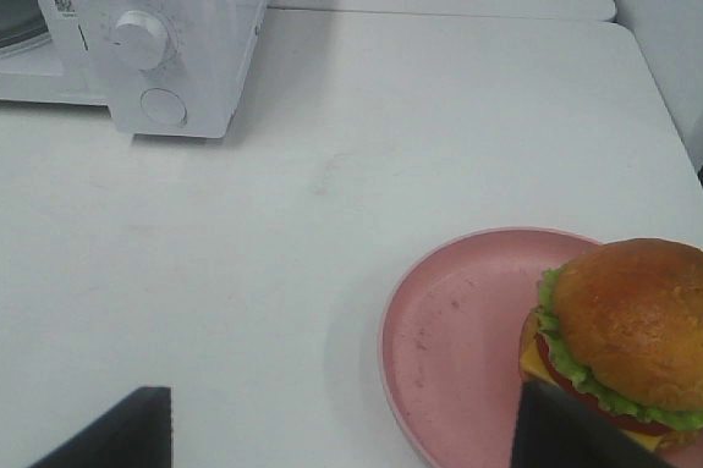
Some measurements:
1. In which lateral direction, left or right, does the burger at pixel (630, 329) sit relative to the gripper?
right
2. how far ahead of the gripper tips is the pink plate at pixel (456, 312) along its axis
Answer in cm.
27.7
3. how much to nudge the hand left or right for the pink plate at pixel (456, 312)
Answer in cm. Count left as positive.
-8.3
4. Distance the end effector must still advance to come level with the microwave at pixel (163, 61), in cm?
36.5
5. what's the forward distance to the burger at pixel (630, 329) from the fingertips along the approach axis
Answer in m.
0.173
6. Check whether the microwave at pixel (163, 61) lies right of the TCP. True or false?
false
